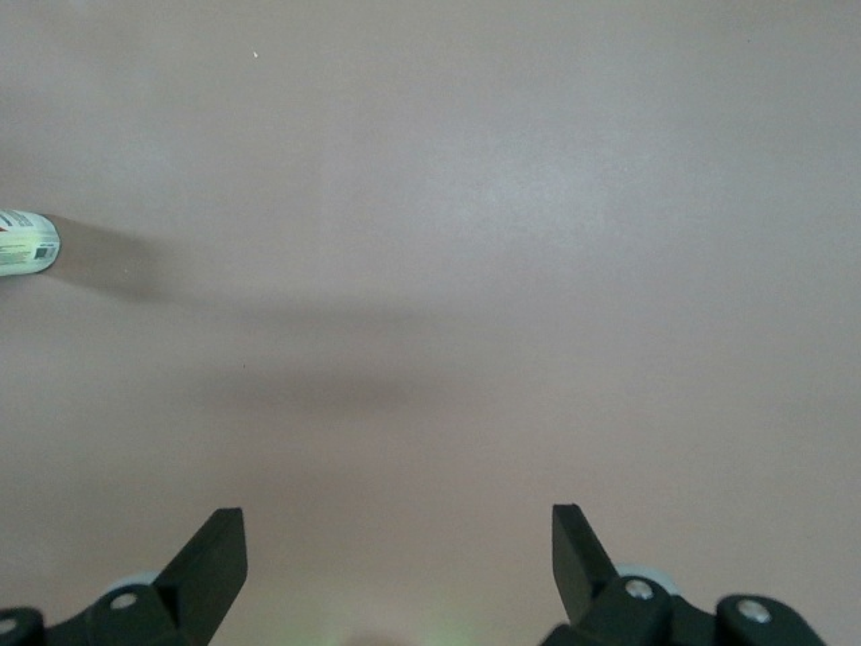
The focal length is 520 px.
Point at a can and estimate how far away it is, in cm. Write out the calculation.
Location: (28, 234)
Endpoints: (30, 213), (30, 272)
Span in the image = 272 − 213 = 59 px
Real span ≈ 6.7 cm
Distance from the camera = focal length × real span / span in the image = 520 × 6.7 / 59 = 59.1 cm
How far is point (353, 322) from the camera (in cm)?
63.3
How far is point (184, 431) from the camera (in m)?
0.661
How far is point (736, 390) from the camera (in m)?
0.637
